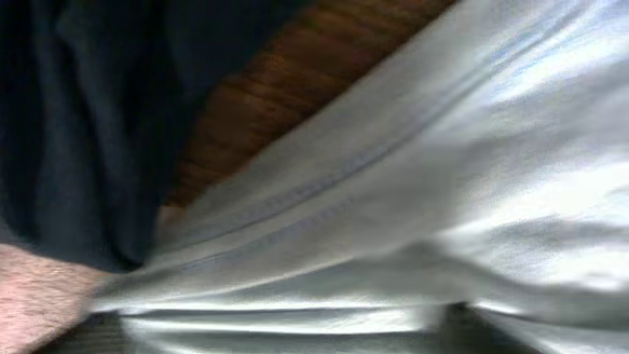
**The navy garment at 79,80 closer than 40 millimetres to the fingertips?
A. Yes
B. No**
B

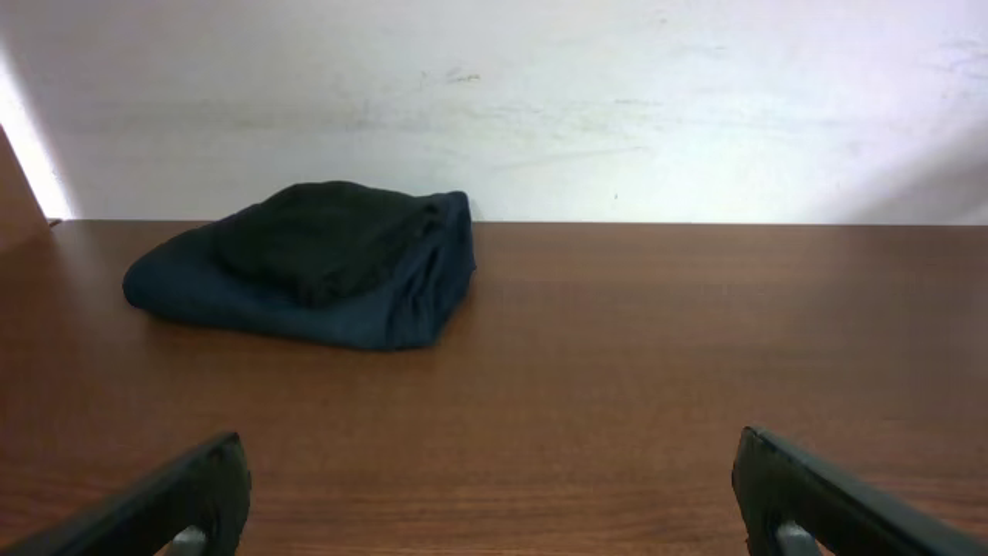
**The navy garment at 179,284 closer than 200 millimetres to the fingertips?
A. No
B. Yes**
A

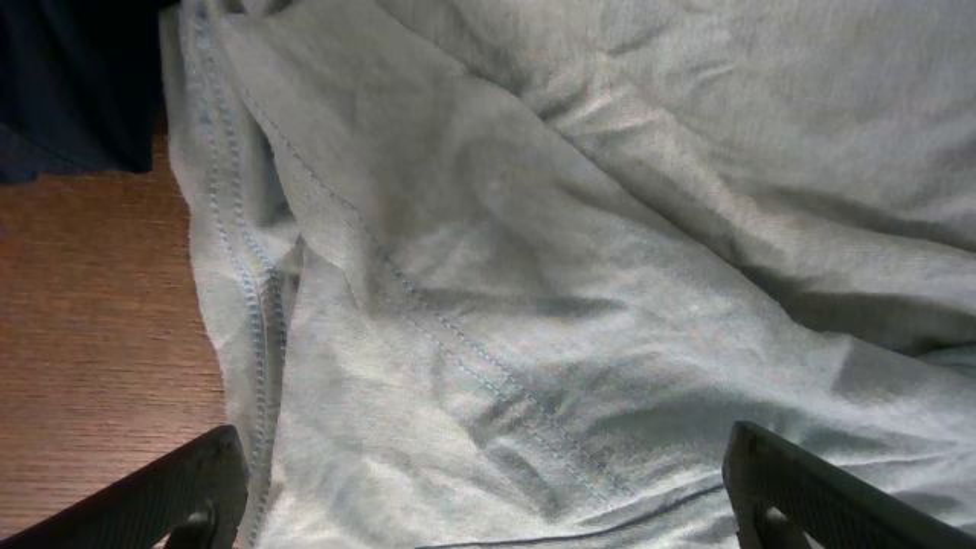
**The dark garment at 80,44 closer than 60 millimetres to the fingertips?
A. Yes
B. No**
B

